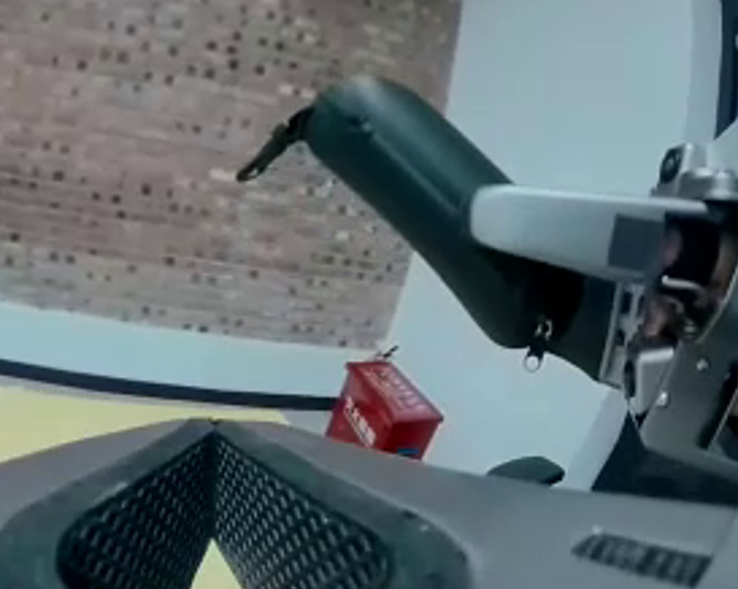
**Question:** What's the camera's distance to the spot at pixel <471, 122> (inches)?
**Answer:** ~71.0 inches

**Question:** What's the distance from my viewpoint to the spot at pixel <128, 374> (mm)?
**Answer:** ~1659 millimeters

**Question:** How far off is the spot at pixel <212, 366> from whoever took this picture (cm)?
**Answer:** ~183.9 centimeters

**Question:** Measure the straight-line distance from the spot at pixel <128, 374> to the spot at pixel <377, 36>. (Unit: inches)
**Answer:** ~76.1 inches

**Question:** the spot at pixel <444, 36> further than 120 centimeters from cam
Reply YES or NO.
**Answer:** YES

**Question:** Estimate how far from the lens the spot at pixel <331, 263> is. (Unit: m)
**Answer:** ~1.933 meters

